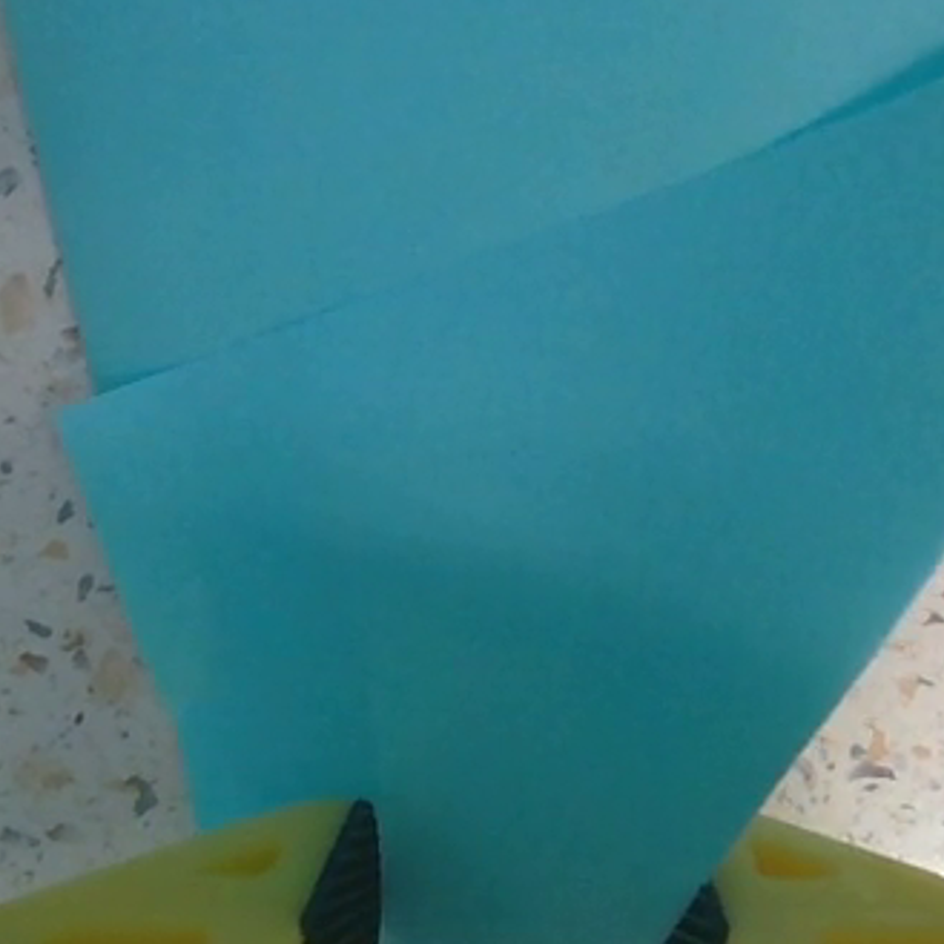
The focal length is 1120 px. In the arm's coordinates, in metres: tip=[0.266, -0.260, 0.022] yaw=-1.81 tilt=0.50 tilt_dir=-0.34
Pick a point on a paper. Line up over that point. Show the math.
Paper: pixel (598, 380)
Going straight down, the gripper lands at: (510, 829)
Error right in the image: about 0.008 m
Error up in the image: about 0.040 m
Image right, in the arm's axes = (cos(yaw), sin(yaw)) = (cos(-1.81), sin(-1.81)) = (-0.237, -0.972)
Image up, in the arm's axes = (-sin(yaw), cos(yaw)) = (0.972, -0.237)
Move = error right * image right + error up * image up = 0.008 * (-0.237, -0.972) + 0.040 * (0.972, -0.237) = (0.037, -0.017) m
Target = tip + move = (0.266, -0.260) + (0.037, -0.017) = (0.303, -0.277) m
Distance to move = sqrt(0.037^2 + (-0.017)^2) = 0.041 m
Lined up before the move (within 0.02 m)? 0.041 >= 0.02, so no
